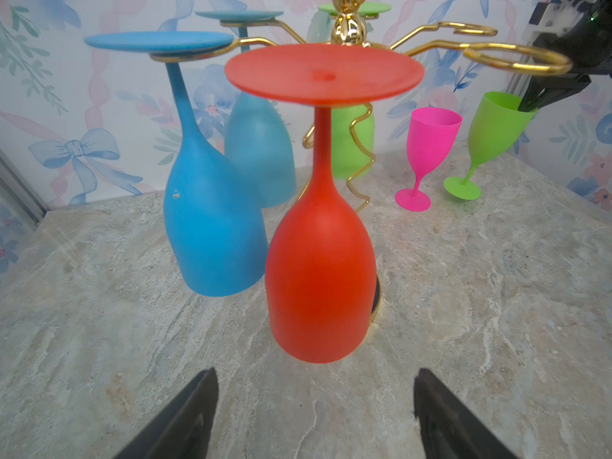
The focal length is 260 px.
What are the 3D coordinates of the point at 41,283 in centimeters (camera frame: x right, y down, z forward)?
(-41.3, 7.9, 41.7)

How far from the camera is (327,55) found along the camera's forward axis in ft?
0.377

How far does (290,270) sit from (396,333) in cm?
26.4

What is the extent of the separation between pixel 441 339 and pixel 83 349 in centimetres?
47.2

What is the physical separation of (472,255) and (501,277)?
0.173ft

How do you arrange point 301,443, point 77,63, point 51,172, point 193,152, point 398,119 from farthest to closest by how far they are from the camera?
point 398,119, point 51,172, point 77,63, point 301,443, point 193,152

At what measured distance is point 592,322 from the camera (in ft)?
1.145

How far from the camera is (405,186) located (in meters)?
0.586

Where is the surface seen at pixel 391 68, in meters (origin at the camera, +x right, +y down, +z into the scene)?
(0.033, -0.057, 0.098)

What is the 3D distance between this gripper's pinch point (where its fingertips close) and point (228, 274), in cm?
13.5

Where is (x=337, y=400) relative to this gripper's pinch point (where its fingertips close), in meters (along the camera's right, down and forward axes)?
(0.034, 0.132, 0.199)

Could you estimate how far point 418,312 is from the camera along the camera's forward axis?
0.366m

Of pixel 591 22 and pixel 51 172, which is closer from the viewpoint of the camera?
pixel 591 22

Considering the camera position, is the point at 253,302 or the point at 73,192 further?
the point at 73,192

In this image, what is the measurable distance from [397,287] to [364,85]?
1.174 feet

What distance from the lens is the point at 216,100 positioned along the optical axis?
54.5 cm

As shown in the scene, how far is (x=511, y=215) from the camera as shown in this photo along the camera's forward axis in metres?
0.512

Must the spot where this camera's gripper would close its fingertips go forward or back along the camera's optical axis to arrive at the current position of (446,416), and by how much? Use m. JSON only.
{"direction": "back", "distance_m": 0.025}

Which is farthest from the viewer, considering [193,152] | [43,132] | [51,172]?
[51,172]

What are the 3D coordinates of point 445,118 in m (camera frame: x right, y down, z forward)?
(0.256, -0.190, 0.465)

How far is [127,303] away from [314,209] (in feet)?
1.257

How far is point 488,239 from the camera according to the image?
0.467m

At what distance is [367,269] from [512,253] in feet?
1.445

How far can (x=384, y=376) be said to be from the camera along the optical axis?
1.008 feet

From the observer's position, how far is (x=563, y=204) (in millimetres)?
533

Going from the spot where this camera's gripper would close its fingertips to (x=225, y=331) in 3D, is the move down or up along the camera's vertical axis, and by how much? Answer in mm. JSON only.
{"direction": "down", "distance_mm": 78}

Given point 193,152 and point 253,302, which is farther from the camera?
point 253,302
